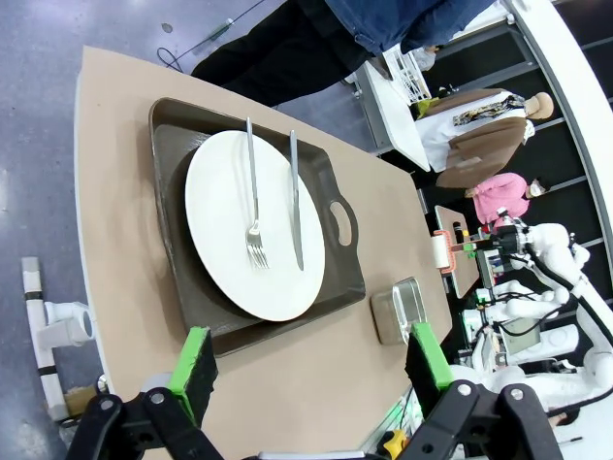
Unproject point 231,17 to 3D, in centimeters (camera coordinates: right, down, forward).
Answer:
(-53.6, -152.1, 217.3)

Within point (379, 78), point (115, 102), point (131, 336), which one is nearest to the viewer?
point (131, 336)

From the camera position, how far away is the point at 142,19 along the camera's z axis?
1485 mm

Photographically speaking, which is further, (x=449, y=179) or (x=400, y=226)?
(x=449, y=179)

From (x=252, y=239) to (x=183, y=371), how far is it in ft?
1.076

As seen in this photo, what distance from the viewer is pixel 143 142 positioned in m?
0.352

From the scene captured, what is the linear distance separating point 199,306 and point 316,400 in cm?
23.2

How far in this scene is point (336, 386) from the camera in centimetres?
50.7

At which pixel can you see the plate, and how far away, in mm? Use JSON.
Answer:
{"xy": [230, 242], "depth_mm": 401}

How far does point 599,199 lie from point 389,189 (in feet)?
12.739

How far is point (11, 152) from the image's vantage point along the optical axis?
2.850ft

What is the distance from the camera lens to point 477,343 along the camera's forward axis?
2.081 metres

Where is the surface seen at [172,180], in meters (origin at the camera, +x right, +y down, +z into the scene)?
(-0.150, -0.056, 0.373)

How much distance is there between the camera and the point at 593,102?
118.01 inches

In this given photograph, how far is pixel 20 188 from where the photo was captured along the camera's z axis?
0.885m

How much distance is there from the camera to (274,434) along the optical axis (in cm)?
37.8

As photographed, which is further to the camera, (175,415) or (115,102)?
(115,102)

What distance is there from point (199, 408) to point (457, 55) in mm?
4896
